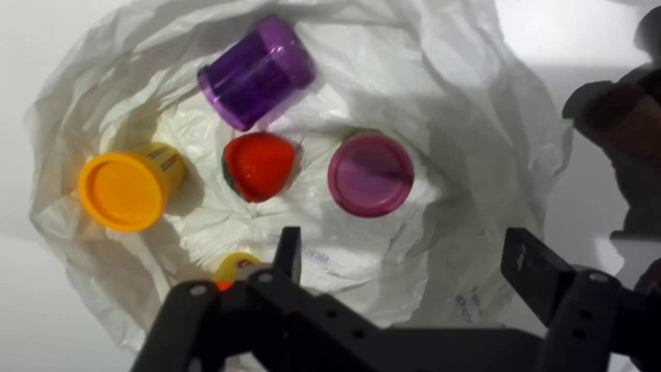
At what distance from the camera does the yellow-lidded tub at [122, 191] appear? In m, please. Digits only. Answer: 0.23
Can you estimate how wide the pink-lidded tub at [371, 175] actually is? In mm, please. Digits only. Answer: 51
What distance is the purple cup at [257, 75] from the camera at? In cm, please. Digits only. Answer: 22
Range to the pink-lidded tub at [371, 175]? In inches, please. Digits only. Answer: 9
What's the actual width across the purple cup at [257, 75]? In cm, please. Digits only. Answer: 4
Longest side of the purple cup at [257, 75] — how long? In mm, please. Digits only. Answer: 63
